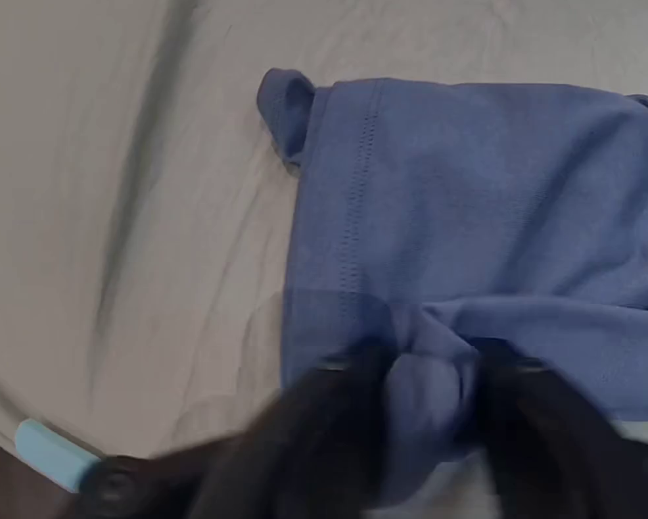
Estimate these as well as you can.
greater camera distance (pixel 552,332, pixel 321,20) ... pixel 321,20
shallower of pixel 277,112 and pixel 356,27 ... pixel 277,112
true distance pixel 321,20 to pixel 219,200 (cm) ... 13.1
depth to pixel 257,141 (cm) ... 15.7
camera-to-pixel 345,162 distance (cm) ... 14.4
